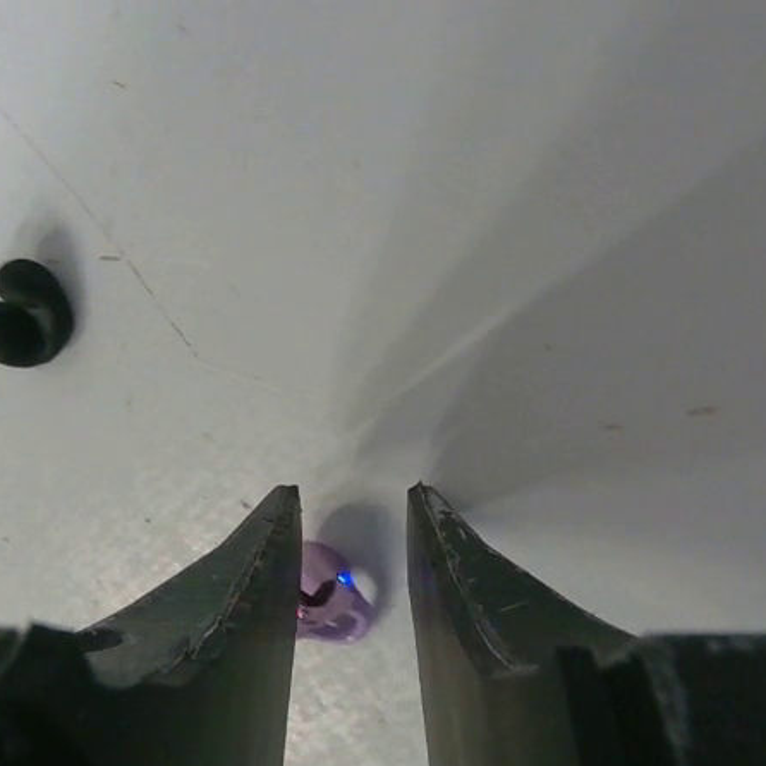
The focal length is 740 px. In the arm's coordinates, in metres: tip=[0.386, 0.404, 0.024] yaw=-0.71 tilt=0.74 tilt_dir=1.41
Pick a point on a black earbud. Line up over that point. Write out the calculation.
Black earbud: pixel (19, 327)
Going straight down, the gripper lands at: (368, 488)
Gap right in the image ≈ -0.089 m
Gap up in the image ≈ 0.029 m
Image right, in the arm's axes = (cos(yaw), sin(yaw)) = (cos(-0.71), sin(-0.71)) = (0.758, -0.652)
Image up, in the arm's axes = (-sin(yaw), cos(yaw)) = (0.652, 0.758)
Move = gap right × image right + gap up × image up = -0.089 × (0.758, -0.652) + 0.029 × (0.652, 0.758) = (-0.049, 0.080) m
Goal = tip + move = (0.386, 0.404) + (-0.049, 0.080) = (0.337, 0.484) m
Length of the move = √((-0.049)² + 0.080²) = 0.094 m
Lined up to begin with (within 0.02 m)? 0.094 ≥ 0.02, so no
